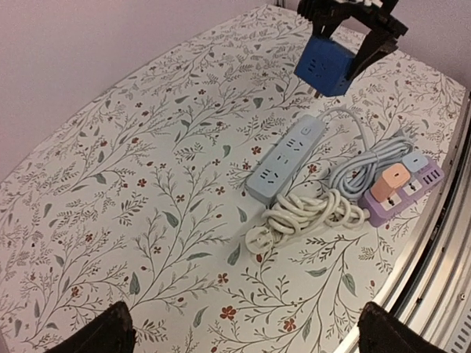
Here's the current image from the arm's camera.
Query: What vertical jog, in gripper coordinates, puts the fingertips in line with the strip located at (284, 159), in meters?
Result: It's 0.044 m down in the gripper's frame.
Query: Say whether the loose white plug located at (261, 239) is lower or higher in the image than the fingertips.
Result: The loose white plug located at (261, 239) is higher in the image.
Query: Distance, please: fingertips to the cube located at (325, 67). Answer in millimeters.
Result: 293 mm.
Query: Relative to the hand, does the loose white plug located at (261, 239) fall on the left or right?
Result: Confirmed: right.
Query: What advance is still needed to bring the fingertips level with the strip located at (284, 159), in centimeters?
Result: Looks like 30.7 cm.
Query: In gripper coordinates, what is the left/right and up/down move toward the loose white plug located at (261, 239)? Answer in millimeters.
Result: Go 19 mm right and 101 mm down.
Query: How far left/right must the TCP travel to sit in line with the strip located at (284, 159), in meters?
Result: I'd say 0.058 m right.
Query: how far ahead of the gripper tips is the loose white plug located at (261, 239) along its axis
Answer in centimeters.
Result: Something like 19.0 cm.
